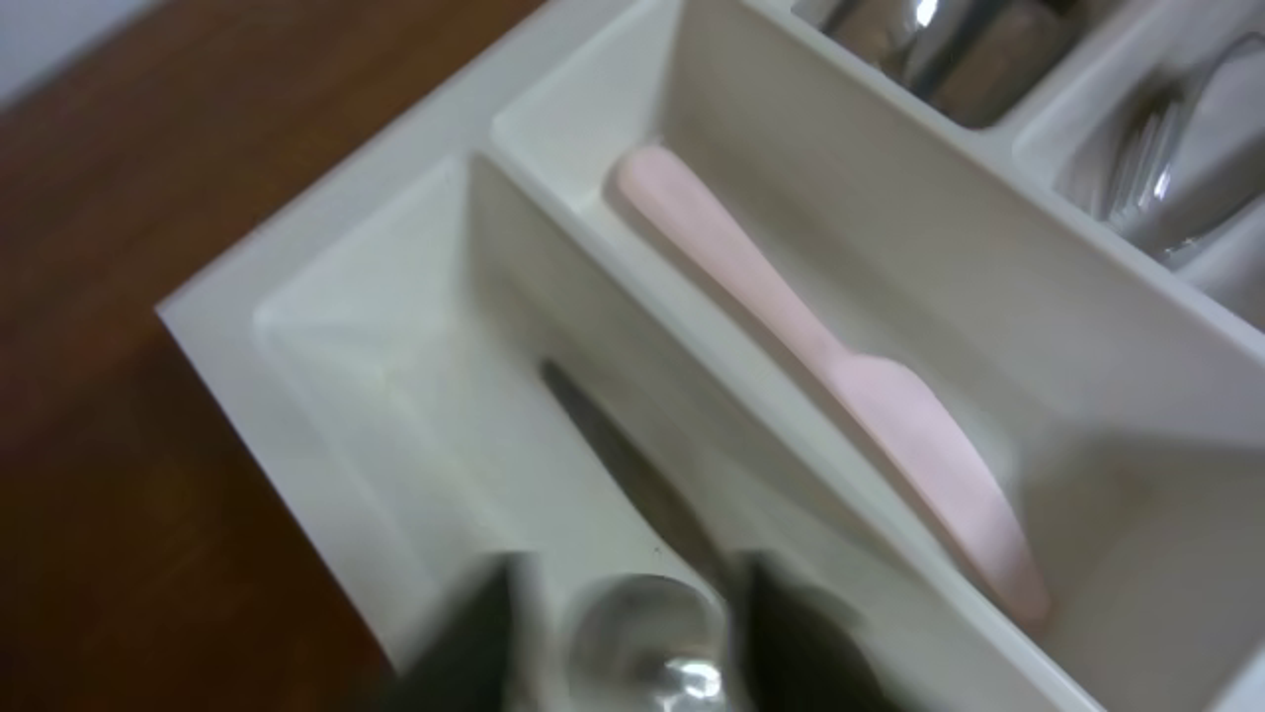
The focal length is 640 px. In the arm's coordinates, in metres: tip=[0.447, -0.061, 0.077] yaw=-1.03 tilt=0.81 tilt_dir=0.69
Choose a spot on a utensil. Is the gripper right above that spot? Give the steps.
Utensil: pixel (890, 414)
Spot straight below the gripper: (676, 586)
Offset right in the picture ~ 0.060 m
Offset up in the picture ~ 0.046 m
Picture right, in the arm's axes = (cos(yaw), sin(yaw)) = (cos(-1.03), sin(-1.03)) = (0.515, -0.857)
Picture up, in the arm's axes = (-sin(yaw), cos(yaw)) = (0.857, 0.515)
Move = offset right * picture right + offset up * picture up = 0.060 * (0.515, -0.857) + 0.046 * (0.857, 0.515) = (0.070, -0.028) m
Goal = tip + move = (0.447, -0.061) + (0.070, -0.028) = (0.517, -0.089) m
Distance to move = sqrt(0.070**2 + (-0.028)**2) = 0.075 m
Lined up (within 0.02 m)? 0.075 >= 0.02, so no
